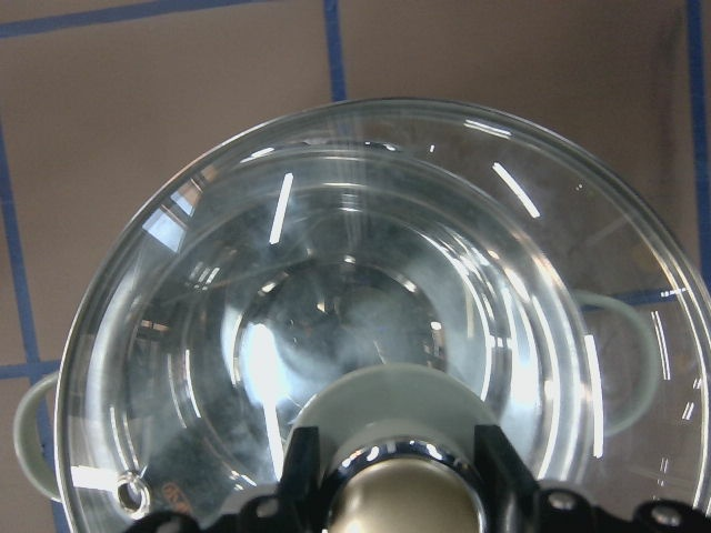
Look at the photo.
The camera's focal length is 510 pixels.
viewer distance to the point at column 64, row 223: 0.36 m
estimated depth of the point at column 621, row 58: 0.34 m
straight-line distance the point at column 64, row 223 to the point at column 621, row 58: 0.40 m
range to the point at column 151, row 162: 0.35 m
the point at column 93, row 257 or the point at column 310, row 480 in front: the point at column 310, row 480
the point at column 410, row 315 z-depth: 0.29 m
distance the point at column 310, row 480 to the point at column 410, row 315: 0.17 m
estimated depth of the point at column 663, row 158: 0.35 m
